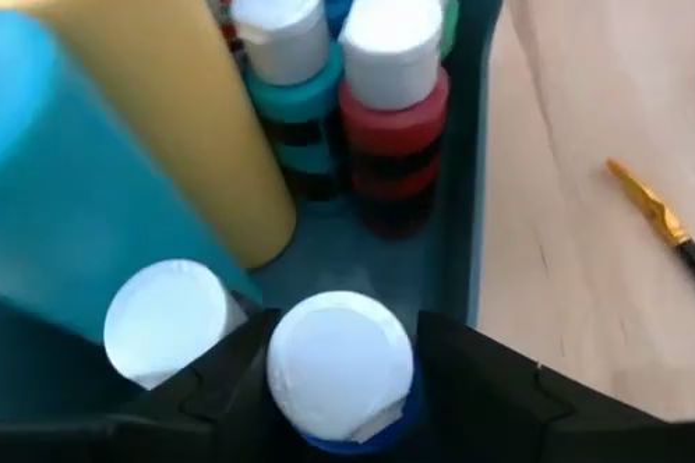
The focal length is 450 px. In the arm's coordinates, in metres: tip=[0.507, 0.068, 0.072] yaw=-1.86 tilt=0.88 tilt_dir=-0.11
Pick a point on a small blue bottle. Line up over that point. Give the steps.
Small blue bottle: pixel (339, 366)
Spot straight below the gripper: (352, 334)
Error right in the image ≈ 0.000 m
Error up in the image ≈ -0.015 m
Image right, in the arm's axes = (cos(yaw), sin(yaw)) = (cos(-1.86), sin(-1.86)) = (-0.285, -0.958)
Image up, in the arm's axes = (-sin(yaw), cos(yaw)) = (0.958, -0.285)
Move = error right × image right + error up × image up = 0.000 × (-0.285, -0.958) + (-0.015) × (0.958, -0.285) = (-0.014, 0.004) m
Target = tip + move = (0.507, 0.068) + (-0.014, 0.004) = (0.493, 0.072) m
Length of the move = √((-0.014)² + 0.004²) = 0.015 m
Lined up already (within 0.02 m)? 0.015 < 0.02, so yes
